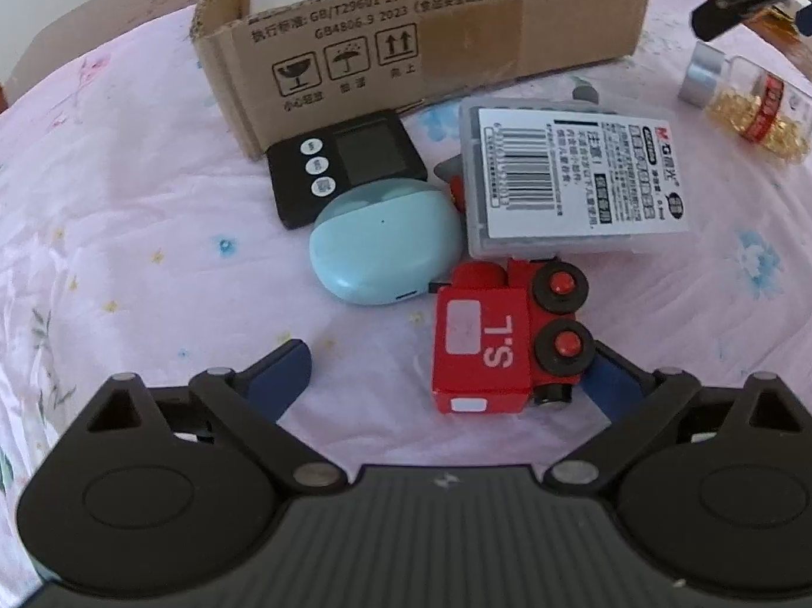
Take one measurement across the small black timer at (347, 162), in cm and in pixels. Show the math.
Real size ≈ 6.8 cm
Opposite edges: (273, 190), (410, 139)
Apparent size = sqrt((410 - 273)^2 + (190 - 139)^2) = 146 px
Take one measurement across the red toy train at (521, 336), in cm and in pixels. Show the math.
Real size ≈ 4.8 cm
Opposite edges: (435, 336), (591, 336)
Apparent size = 591 - 435 = 156 px
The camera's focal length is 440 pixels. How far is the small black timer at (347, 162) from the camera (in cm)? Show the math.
Distance from the camera = focal length * real size / apparent size = 440 * 6.8 / 146 = 20.5 cm
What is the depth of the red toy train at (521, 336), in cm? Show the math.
Distance from the camera = focal length * real size / apparent size = 440 * 4.8 / 156 = 13.5 cm
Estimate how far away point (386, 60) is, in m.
0.193
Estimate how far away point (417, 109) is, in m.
0.226
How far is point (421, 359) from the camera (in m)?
0.152
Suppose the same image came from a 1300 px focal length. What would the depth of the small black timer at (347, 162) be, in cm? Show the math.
Distance from the camera = focal length * real size / apparent size = 1300 * 6.8 / 146 = 60.5 cm
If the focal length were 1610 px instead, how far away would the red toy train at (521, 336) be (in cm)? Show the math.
Distance from the camera = focal length * real size / apparent size = 1610 * 4.8 / 156 = 49.5 cm
